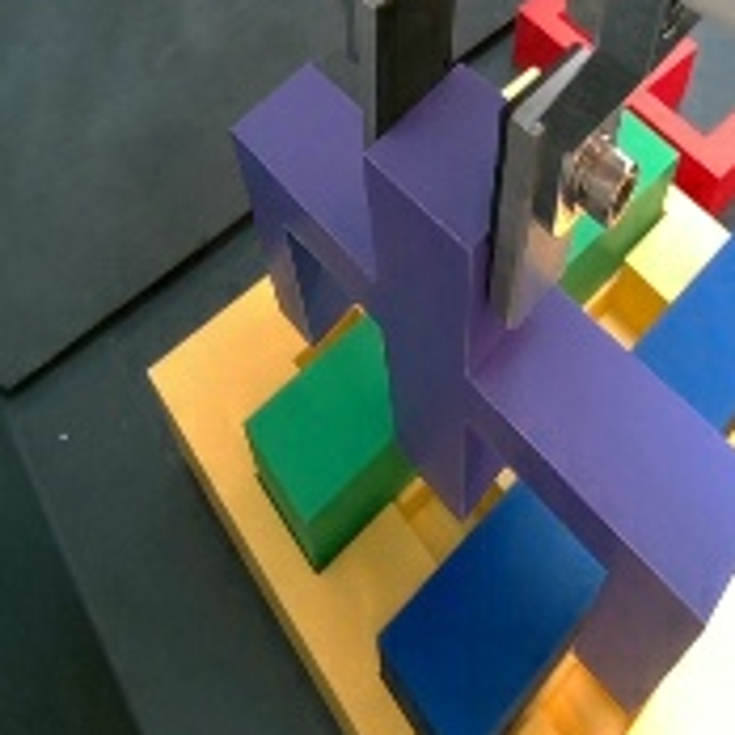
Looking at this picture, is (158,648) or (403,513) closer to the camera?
(403,513)

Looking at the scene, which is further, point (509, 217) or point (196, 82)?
point (196, 82)

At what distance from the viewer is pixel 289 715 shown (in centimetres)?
26.2

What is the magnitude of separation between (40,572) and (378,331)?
0.157m

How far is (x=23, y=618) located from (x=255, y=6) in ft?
0.842

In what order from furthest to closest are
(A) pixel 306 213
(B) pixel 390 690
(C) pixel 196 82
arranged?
(C) pixel 196 82, (B) pixel 390 690, (A) pixel 306 213

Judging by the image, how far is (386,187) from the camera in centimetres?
13.7

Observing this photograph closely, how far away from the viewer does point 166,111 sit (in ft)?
1.158

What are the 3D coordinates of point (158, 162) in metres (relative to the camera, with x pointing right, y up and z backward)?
(-0.109, 0.080, -0.353)

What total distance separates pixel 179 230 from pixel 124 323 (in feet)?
0.152

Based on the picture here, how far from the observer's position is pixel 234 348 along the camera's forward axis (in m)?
0.276

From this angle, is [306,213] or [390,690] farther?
[390,690]

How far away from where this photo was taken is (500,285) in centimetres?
13.0

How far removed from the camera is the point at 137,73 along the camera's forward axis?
0.345 meters

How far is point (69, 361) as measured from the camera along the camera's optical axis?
347 millimetres

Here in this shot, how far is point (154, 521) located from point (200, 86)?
174 mm

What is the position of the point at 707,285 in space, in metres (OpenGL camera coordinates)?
(0.129, 0.023, -0.241)

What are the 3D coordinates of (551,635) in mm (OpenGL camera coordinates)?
(53, -58, -188)

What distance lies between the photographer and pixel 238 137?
194mm

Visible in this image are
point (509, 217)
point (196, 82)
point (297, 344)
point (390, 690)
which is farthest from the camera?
point (196, 82)

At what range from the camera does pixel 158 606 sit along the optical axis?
0.286m

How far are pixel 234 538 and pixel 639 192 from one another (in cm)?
19.8

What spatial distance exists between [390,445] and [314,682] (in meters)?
0.088
